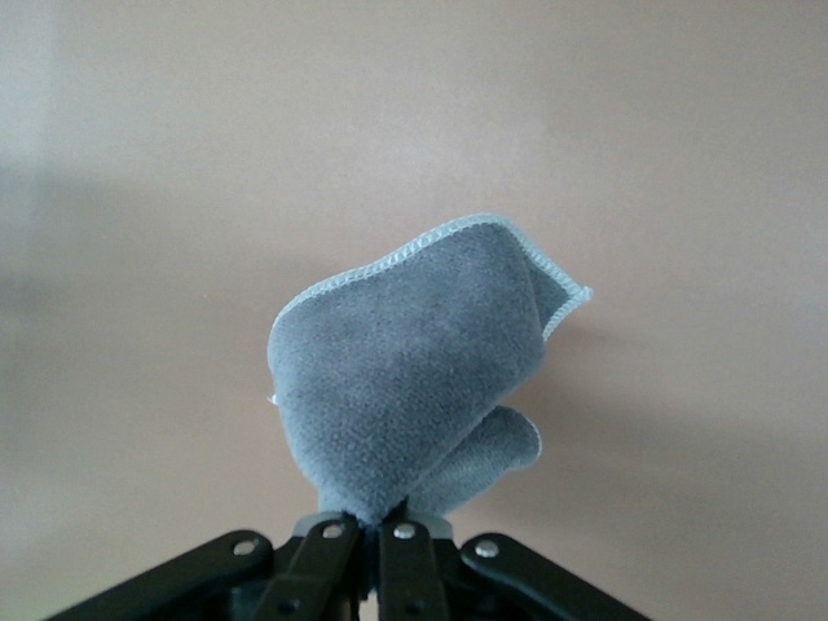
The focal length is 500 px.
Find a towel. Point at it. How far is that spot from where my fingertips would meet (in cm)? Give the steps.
Where the fingertips would meet: at (384, 494), depth ~ 16.4 cm
Towel: at (397, 356), depth ~ 14.3 cm
Forward = object depth - fingertip depth = 14.3 - 16.4 = -2.1 cm
Right of the fingertips ~ 0.5 cm
Down from the fingertips ~ -4.7 cm
Distance = sqrt(forward**2 + right**2 + down**2) = sqrt((-2.1)**2 + 0.5**2 + (-4.7)**2) = 5.2 cm
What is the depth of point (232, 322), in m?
0.45
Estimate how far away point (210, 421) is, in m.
0.46
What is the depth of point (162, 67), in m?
0.44
